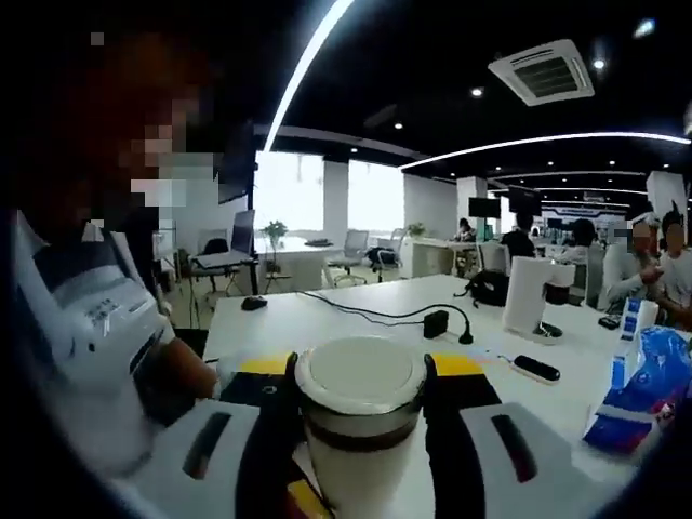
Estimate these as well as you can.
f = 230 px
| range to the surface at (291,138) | 4.5 m. |
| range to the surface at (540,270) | 0.5 m. |
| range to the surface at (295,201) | 4.8 m. |
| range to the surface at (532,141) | 2.9 m. |
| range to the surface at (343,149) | 5.1 m. |
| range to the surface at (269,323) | 0.6 m. |
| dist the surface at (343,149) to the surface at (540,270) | 5.4 m. |
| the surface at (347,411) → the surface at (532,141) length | 4.8 m. |
